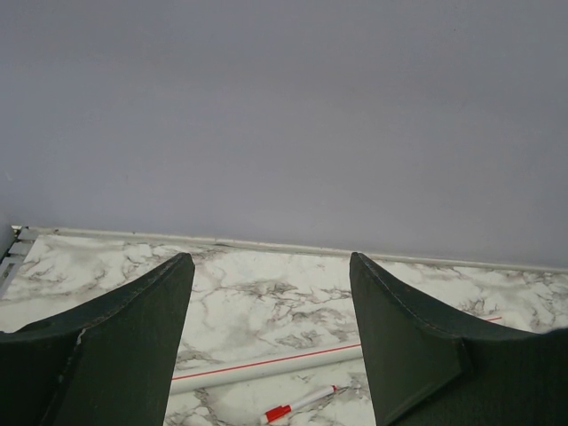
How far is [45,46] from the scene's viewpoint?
0.379 m

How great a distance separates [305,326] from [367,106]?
33.5 centimetres

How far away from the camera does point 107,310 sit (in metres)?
0.086

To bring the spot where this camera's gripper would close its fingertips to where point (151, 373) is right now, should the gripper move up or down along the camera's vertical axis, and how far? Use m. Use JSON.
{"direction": "down", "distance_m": 0.027}

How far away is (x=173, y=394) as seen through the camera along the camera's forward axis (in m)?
0.445

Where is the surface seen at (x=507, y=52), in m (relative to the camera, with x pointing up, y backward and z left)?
(0.189, -0.394, -0.253)

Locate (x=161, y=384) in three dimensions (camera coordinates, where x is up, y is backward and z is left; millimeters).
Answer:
(-54, -111, 41)

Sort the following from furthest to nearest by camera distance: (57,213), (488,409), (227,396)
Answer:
(57,213)
(227,396)
(488,409)

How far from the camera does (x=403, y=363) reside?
0.275ft

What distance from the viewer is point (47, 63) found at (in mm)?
392

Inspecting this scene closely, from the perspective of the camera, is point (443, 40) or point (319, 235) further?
point (319, 235)

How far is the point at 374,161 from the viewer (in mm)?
508

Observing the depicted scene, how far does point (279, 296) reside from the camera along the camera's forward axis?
572 millimetres

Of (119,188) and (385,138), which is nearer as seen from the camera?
(385,138)

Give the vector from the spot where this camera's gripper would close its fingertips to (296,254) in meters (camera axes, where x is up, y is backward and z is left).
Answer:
(-0.049, -0.489, -0.025)

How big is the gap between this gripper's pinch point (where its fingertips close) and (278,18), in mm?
313

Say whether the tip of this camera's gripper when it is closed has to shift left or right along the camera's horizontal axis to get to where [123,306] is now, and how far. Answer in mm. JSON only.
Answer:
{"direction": "left", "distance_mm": 35}

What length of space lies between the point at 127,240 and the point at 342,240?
0.380 metres

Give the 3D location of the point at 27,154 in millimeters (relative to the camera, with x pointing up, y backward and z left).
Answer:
(89, -487, 368)

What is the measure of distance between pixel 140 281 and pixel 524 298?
75.2 centimetres

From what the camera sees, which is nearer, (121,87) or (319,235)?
(121,87)

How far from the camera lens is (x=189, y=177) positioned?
20.67 inches

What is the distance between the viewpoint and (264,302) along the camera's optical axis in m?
0.561

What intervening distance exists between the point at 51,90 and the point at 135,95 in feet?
0.329

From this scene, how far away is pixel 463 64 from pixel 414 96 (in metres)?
0.063

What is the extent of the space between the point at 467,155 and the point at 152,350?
1.707 feet

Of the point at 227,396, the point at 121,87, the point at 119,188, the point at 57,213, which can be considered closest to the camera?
the point at 121,87
